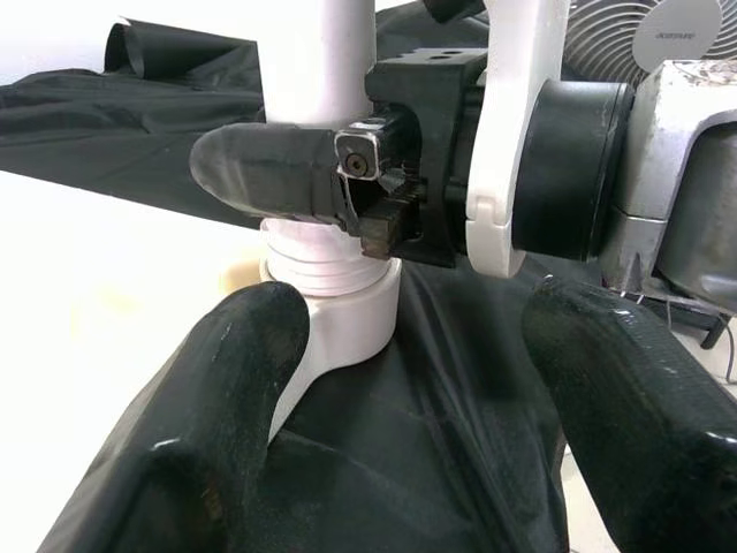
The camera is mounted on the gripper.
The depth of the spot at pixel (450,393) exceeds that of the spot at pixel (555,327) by 3.7 in.
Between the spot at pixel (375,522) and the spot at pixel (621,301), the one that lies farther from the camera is the spot at pixel (375,522).
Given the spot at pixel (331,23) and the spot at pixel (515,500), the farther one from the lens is the spot at pixel (515,500).
